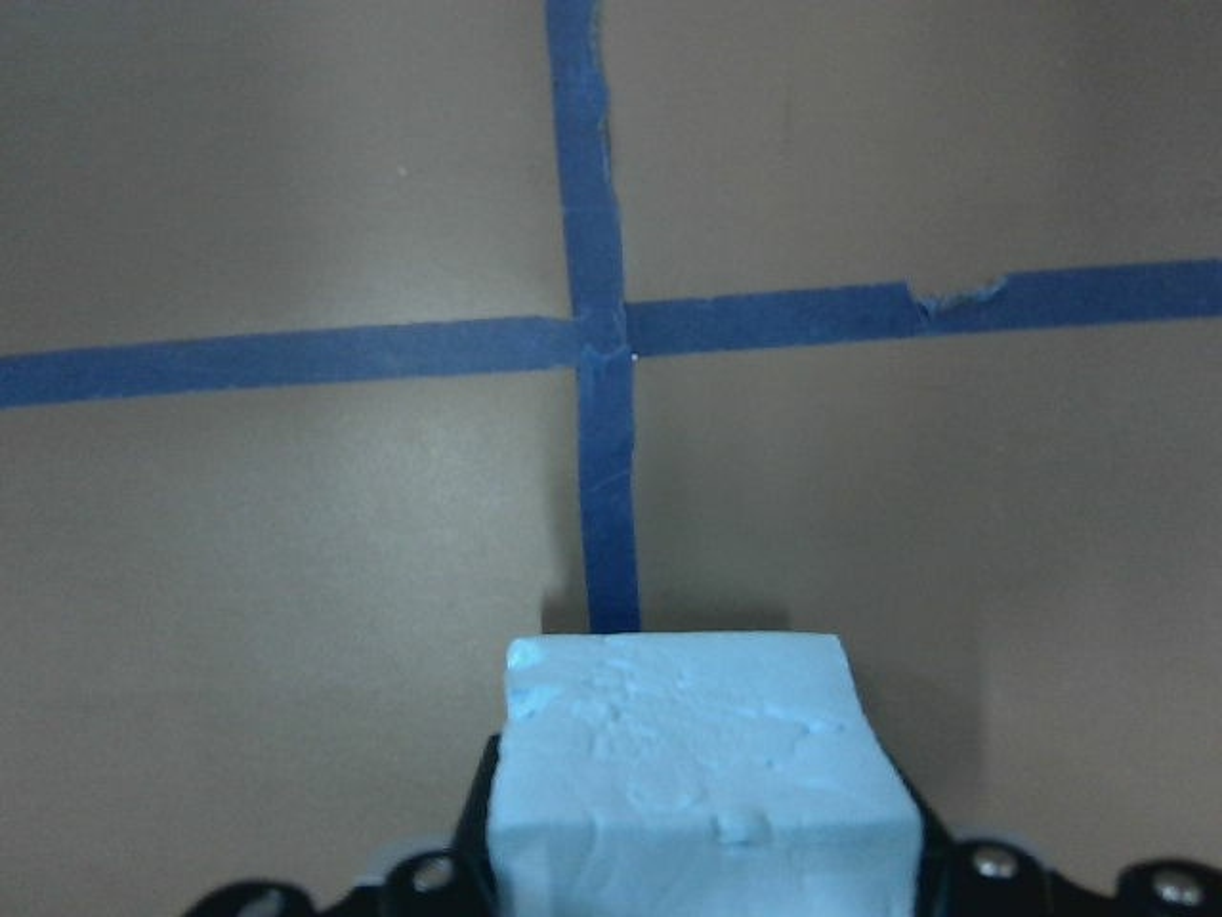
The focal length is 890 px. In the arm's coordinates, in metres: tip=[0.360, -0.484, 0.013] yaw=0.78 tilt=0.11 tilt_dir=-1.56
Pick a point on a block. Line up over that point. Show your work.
Block: at (690, 774)
Where the gripper would land: (681, 727)
Gap right in the image ≈ 0.001 m
Gap up in the image ≈ 0.018 m, ignoring height (the point only appears below the landing spot because of the viewpoint)
Image right, in the arm's axes = (cos(yaw), sin(yaw)) = (cos(0.78), sin(0.78)) = (0.711, 0.703)
Image up, in the arm's axes = (-sin(yaw), cos(yaw)) = (-0.703, 0.711)
Move = gap right · image right + gap up · image up = 0.001 · (0.711, 0.703) + 0.018 · (-0.703, 0.711) = (-0.012, 0.014) m
Target = tip + move = (0.360, -0.484) + (-0.012, 0.014) = (0.348, -0.470) m
Length of the move = √((-0.012)² + 0.014²) = 0.018 m
Lined up before the move (within 0.02 m)? 0.018 < 0.02, so yes
